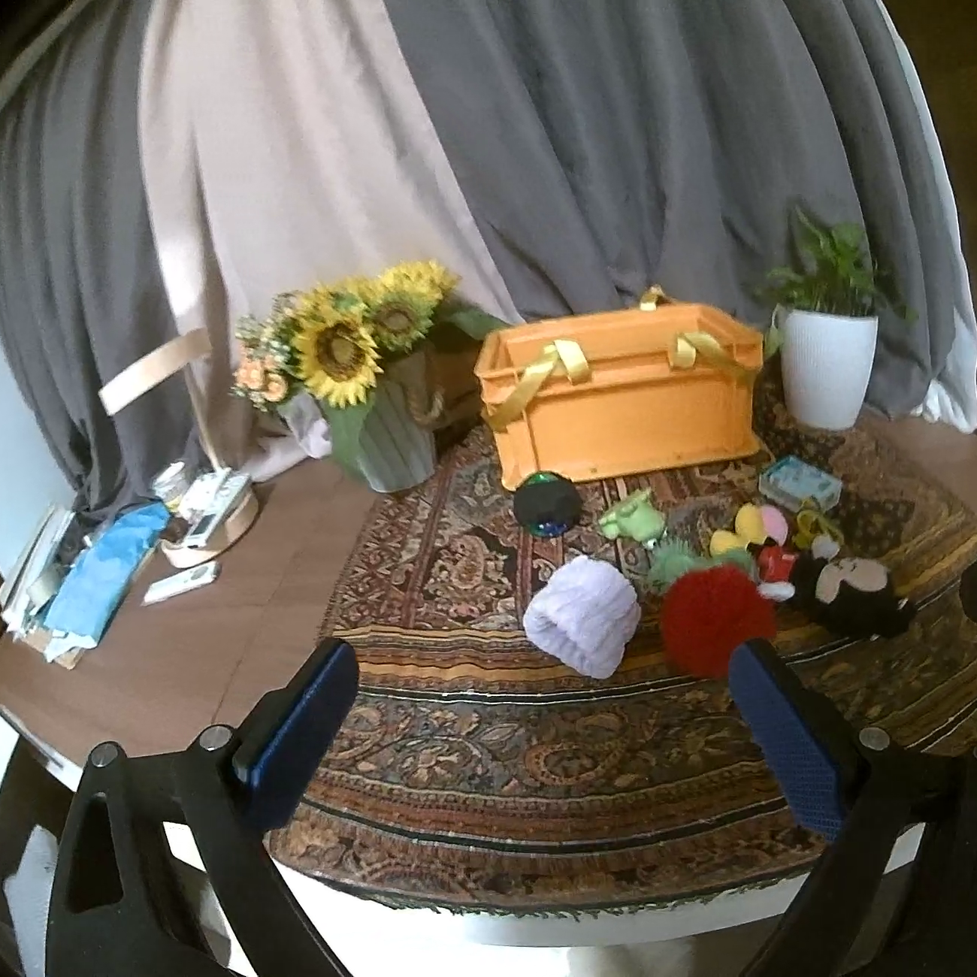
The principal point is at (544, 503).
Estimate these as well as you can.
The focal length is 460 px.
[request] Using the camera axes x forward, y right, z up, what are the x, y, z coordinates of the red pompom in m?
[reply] (0.266, 0.107, -0.068)
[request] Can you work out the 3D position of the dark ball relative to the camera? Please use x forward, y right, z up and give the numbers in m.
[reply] (0.404, 0.003, 0.005)
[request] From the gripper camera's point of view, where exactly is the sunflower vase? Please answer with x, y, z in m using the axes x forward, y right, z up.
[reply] (0.504, -0.174, 0.093)
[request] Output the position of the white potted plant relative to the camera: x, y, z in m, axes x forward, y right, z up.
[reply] (0.457, 0.340, 0.178)
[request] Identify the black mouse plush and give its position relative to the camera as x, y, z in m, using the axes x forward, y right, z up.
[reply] (0.252, 0.198, -0.053)
